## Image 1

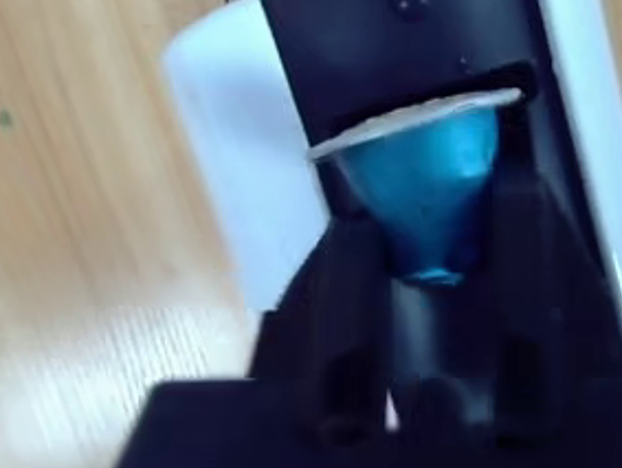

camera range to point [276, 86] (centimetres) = 12.0
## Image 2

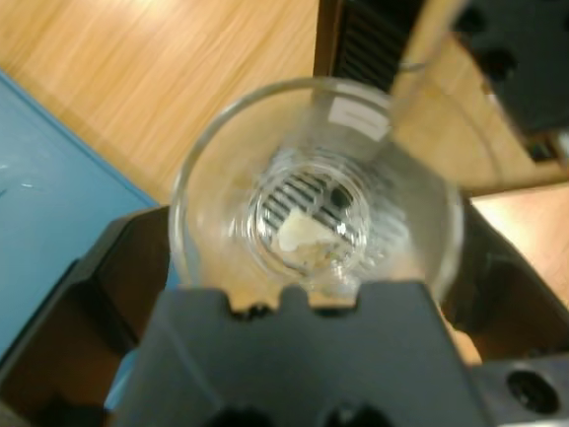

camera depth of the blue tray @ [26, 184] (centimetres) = 18.1
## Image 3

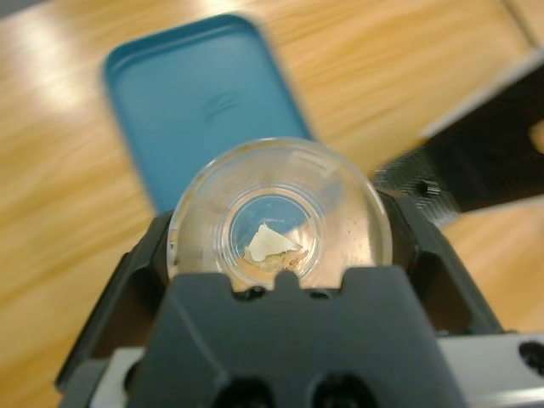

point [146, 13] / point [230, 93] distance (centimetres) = 12.4
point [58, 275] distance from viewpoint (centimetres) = 21.5
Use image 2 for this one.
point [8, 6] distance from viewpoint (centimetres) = 18.9
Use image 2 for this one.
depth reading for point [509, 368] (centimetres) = 4.6
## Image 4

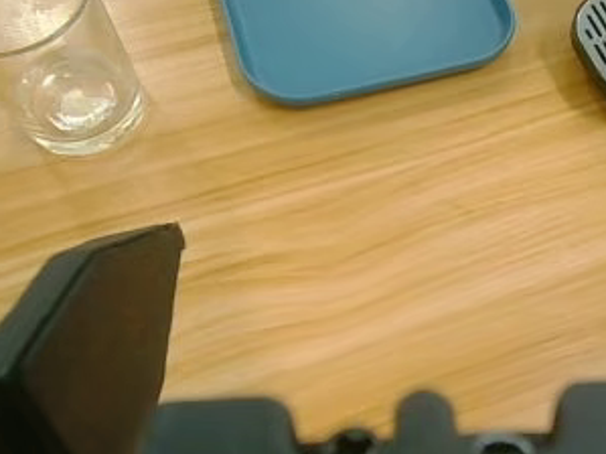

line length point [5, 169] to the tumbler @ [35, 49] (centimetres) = 10.0
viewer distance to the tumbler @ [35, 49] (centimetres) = 28.2
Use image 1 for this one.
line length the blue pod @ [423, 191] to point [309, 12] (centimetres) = 4.1
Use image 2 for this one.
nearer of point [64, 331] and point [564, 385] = point [564, 385]
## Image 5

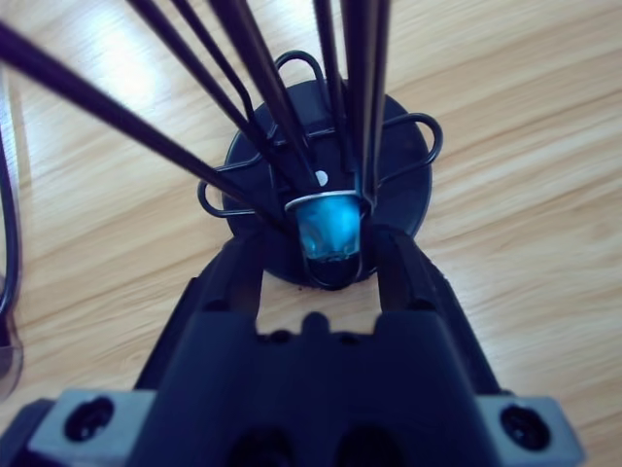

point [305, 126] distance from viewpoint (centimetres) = 15.5
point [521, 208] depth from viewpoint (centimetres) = 14.2
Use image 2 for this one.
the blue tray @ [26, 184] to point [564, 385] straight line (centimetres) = 24.9
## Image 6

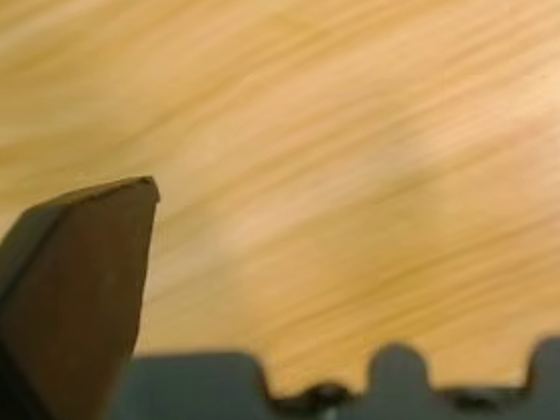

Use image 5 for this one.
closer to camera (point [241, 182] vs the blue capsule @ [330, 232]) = blue capsule @ [330, 232]
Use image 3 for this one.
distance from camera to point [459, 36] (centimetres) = 31.5
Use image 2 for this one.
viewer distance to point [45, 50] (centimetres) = 18.7
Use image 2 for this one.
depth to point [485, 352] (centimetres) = 7.7
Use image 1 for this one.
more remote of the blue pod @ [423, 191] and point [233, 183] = point [233, 183]
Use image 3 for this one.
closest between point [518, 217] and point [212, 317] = point [212, 317]
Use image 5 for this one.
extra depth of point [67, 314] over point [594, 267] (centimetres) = 4.1
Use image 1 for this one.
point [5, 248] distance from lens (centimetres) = 34.3
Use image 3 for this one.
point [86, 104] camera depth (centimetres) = 23.7
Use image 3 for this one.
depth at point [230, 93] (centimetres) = 25.7
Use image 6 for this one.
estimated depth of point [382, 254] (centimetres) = 19.3
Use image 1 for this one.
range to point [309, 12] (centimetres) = 11.6
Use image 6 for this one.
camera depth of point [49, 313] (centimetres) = 8.8
